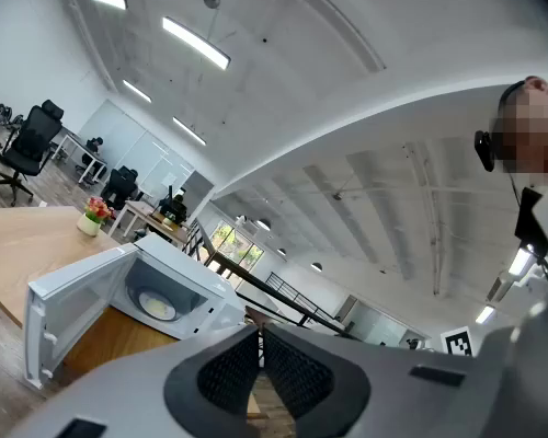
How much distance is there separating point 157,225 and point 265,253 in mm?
5275

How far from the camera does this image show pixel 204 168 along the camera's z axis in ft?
17.094

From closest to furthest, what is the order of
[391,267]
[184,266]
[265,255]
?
1. [184,266]
2. [391,267]
3. [265,255]

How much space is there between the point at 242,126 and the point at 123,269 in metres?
4.376

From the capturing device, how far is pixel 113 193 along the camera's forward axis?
206.3 centimetres

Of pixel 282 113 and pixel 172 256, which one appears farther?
pixel 282 113

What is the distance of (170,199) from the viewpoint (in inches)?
81.87

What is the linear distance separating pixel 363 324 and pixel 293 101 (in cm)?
702.7

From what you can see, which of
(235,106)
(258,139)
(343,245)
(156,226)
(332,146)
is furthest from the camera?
(343,245)

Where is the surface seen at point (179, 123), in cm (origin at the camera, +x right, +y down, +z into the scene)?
(-246.5, -266.2, 380.1)

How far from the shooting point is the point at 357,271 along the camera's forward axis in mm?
5916

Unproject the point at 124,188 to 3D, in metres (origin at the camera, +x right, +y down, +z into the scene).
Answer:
(-2.411, -0.574, 2.108)

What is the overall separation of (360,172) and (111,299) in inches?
144.12

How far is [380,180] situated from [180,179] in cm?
539.4

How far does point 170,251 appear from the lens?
1.876 feet

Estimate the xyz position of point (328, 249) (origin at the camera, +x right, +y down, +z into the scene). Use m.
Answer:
(2.358, 1.267, 6.942)

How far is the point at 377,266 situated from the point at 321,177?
13.859 feet

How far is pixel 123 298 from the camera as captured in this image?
38.5cm

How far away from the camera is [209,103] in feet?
12.211

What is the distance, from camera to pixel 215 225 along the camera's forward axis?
6.057 meters

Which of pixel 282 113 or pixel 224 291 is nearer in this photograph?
pixel 224 291

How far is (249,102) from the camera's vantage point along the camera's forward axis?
3148 millimetres

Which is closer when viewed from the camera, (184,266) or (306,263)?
(184,266)
